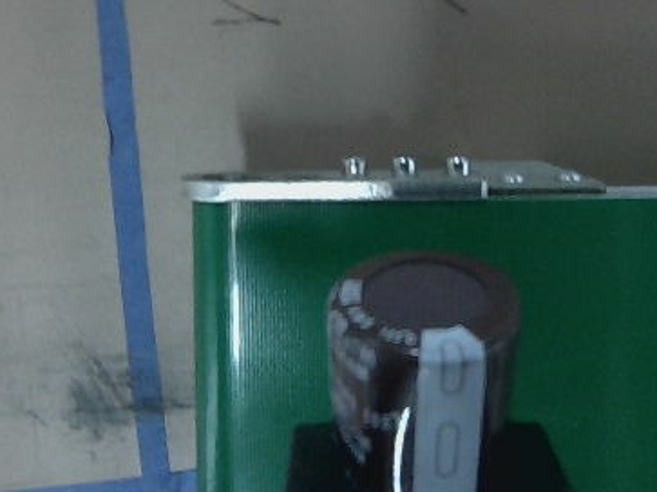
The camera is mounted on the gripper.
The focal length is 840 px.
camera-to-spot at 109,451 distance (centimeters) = 30.9
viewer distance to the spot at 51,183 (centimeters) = 29.6
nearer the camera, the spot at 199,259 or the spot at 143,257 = spot at 199,259
